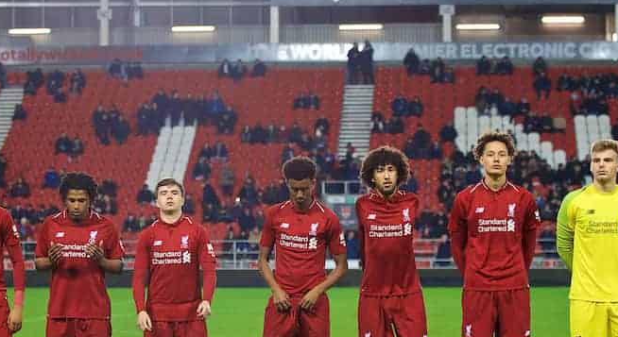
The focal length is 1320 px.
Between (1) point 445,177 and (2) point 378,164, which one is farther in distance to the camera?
(1) point 445,177

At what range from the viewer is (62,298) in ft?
31.6

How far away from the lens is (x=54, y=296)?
9.65m

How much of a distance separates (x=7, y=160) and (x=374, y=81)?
464 inches

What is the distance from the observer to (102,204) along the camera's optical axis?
3519cm

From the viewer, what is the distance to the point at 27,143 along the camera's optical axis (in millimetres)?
38945

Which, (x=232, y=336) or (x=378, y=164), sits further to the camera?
(x=232, y=336)

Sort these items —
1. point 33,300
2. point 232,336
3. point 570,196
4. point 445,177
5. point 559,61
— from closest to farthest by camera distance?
point 570,196 < point 232,336 < point 33,300 < point 445,177 < point 559,61

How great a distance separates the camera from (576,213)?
950 centimetres

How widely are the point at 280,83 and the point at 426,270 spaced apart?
466 inches

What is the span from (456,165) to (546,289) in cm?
599

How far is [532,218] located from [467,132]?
96.1ft

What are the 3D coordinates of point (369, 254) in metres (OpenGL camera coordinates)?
(0.44, -0.63, -9.62)

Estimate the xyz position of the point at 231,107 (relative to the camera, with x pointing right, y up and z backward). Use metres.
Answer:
(-2.38, 1.88, -40.15)

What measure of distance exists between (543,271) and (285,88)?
1277 cm

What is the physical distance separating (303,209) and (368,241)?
0.53m

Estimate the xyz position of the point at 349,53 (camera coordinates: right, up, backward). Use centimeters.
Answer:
(123, 356, -4083)

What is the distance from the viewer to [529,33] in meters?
45.5

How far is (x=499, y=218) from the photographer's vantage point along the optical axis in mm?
9580

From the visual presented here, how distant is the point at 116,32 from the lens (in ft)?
151

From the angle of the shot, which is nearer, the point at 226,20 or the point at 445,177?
the point at 445,177

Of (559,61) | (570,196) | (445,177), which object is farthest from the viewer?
(559,61)

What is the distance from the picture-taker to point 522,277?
9583 millimetres
